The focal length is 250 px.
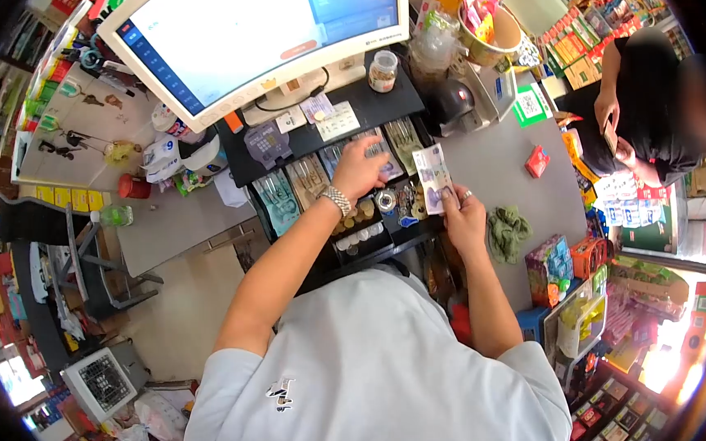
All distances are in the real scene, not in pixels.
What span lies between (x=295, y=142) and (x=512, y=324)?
523 mm

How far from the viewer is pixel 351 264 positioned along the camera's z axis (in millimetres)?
532

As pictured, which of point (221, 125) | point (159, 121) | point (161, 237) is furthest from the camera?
point (161, 237)

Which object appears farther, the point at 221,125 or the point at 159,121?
the point at 221,125

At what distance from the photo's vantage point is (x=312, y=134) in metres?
0.450

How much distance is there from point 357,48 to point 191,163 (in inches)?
16.79

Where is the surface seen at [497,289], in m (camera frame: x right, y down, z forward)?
(0.248, 0.120, 0.367)

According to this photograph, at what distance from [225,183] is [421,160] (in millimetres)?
455

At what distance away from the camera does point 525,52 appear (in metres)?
0.470

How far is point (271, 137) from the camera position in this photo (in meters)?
0.404

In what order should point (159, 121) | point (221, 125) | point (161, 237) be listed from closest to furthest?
point (159, 121) → point (221, 125) → point (161, 237)

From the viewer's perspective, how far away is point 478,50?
0.397 metres

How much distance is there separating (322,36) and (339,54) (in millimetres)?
44

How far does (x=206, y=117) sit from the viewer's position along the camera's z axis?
1.029 feet

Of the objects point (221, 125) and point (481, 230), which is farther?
point (221, 125)

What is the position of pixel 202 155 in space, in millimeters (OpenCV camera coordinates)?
(-333, -143, 471)

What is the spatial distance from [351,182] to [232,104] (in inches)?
8.73

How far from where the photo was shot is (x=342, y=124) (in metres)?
0.444

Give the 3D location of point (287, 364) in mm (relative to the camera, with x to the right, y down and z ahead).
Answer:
(-73, 165, 247)

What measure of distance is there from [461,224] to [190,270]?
139.2cm

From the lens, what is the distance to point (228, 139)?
0.442 meters

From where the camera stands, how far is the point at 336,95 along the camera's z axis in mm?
450
